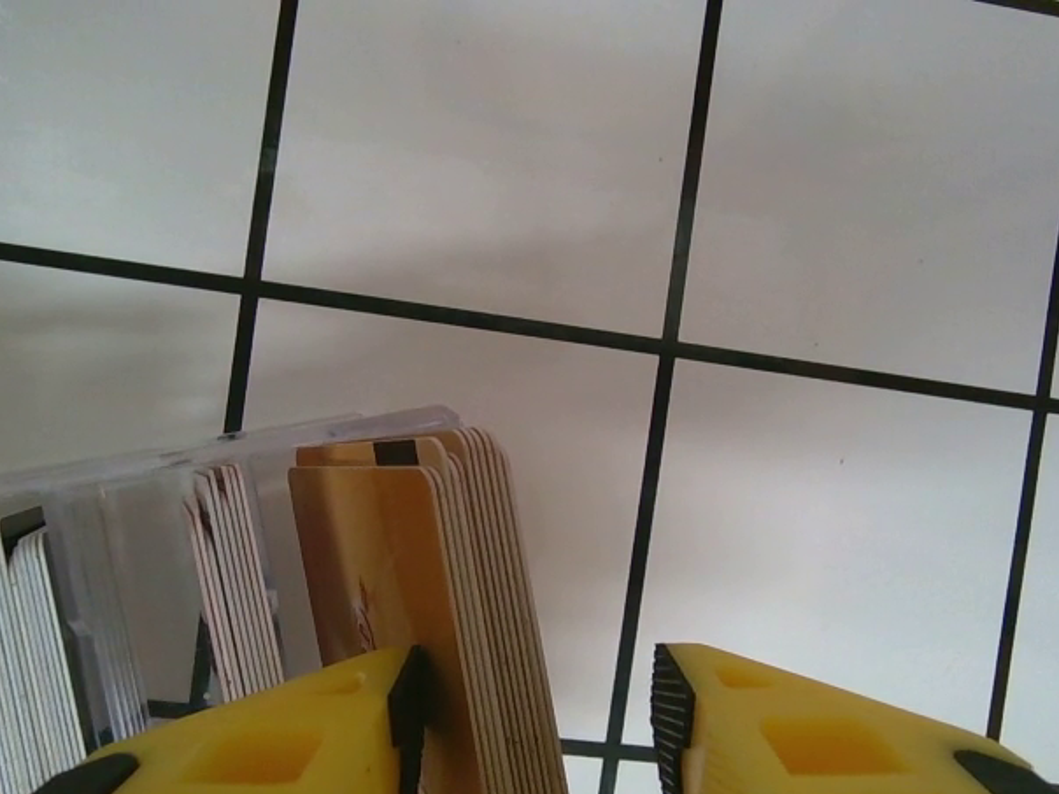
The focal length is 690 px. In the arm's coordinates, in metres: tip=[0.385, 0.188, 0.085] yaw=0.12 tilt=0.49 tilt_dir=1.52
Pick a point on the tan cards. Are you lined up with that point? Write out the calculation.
Tan cards: at (388, 563)
Going straight down, the gripper lands at: (540, 683)
Gap right in the image ~ -0.021 m
Gap up in the image ~ 0.016 m
Image right, in the arm's axes = (cos(yaw), sin(yaw)) = (cos(0.12), sin(0.12)) = (0.993, 0.120)
Image up, in the arm's axes = (-sin(yaw), cos(yaw)) = (-0.120, 0.993)
Move = gap right * image right + gap up * image up = -0.021 * (0.993, 0.120) + 0.016 * (-0.120, 0.993) = (-0.023, 0.013) m
Target = tip + move = (0.385, 0.188) + (-0.023, 0.013) = (0.362, 0.201) m
Distance to move = sqrt((-0.023)**2 + 0.013**2) = 0.026 m
Lined up (within 0.02 m)? 0.026 >= 0.02, so no
